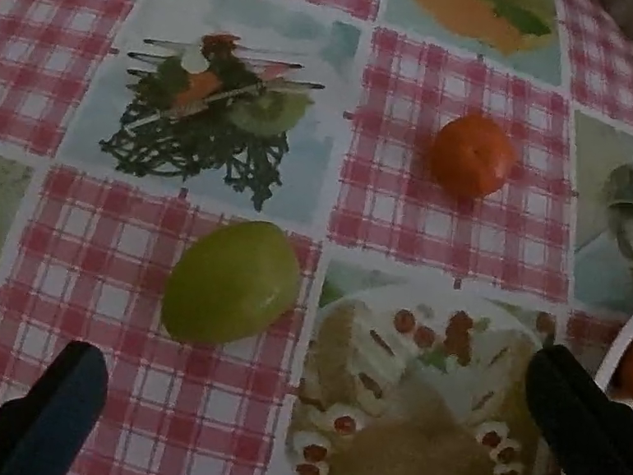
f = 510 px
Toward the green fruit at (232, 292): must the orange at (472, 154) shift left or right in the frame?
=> left
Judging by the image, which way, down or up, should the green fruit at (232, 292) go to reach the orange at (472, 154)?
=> up
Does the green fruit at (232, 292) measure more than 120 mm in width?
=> Nope
